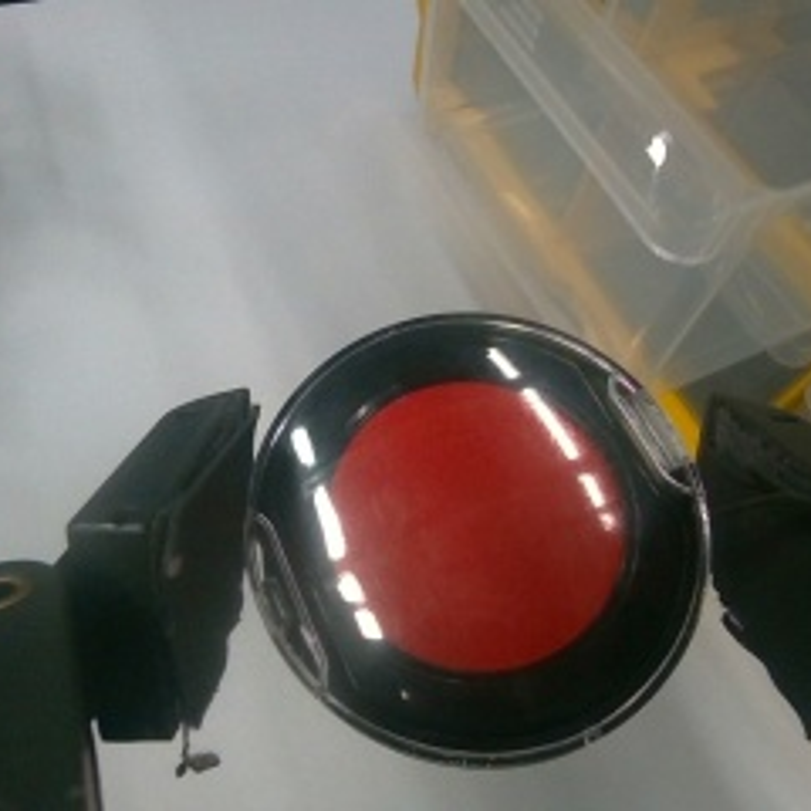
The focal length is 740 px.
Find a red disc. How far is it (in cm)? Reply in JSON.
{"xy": [474, 525], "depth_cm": 8.2}
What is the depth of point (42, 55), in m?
0.402
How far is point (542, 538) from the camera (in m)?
0.081
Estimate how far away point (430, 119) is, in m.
0.394
